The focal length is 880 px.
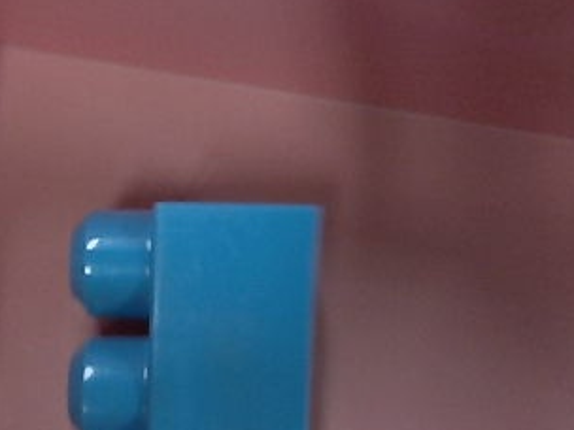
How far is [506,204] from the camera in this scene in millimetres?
276

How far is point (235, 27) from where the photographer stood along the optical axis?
8.61 inches

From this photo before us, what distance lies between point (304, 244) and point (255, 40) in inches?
2.12

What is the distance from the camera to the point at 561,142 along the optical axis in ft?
0.93

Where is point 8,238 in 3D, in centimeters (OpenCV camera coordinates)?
(-7.7, 0.7, 23.7)

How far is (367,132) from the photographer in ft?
0.88

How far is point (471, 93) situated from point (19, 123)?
0.416 feet

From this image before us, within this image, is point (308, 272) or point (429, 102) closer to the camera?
point (308, 272)

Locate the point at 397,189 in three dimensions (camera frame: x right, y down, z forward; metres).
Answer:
(0.033, -0.008, 0.268)

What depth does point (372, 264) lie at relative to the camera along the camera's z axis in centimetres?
26.3

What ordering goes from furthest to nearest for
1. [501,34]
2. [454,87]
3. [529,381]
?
[529,381] → [454,87] → [501,34]

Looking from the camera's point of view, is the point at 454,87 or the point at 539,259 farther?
the point at 539,259

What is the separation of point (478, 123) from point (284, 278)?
0.300ft

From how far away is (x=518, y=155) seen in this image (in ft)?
0.92

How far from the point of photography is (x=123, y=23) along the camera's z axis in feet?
0.72

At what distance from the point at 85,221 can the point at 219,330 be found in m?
0.05

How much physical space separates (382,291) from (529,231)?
5.1cm

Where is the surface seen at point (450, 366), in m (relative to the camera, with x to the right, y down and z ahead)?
(0.047, 0.045, 0.265)

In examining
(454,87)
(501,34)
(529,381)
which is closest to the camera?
(501,34)

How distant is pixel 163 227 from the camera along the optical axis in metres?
0.22

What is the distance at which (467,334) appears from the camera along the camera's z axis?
0.27m

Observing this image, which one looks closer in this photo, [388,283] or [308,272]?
[308,272]

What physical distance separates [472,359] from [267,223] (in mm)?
84
